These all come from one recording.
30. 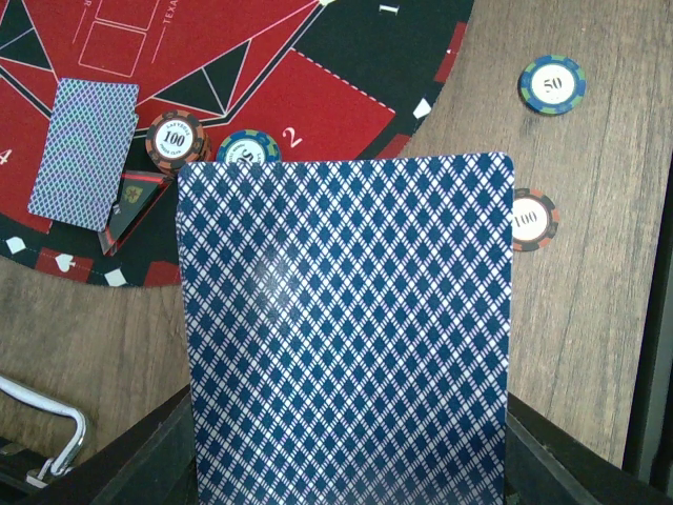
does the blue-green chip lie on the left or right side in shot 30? right
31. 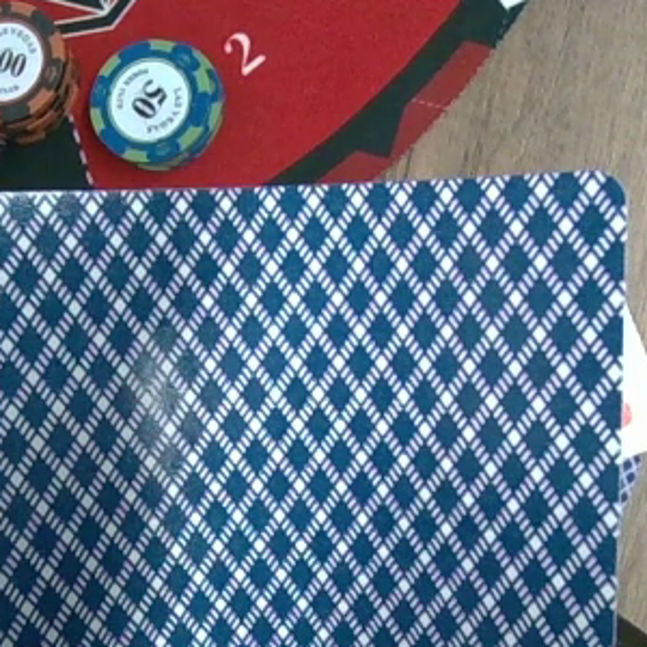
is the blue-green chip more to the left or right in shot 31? left
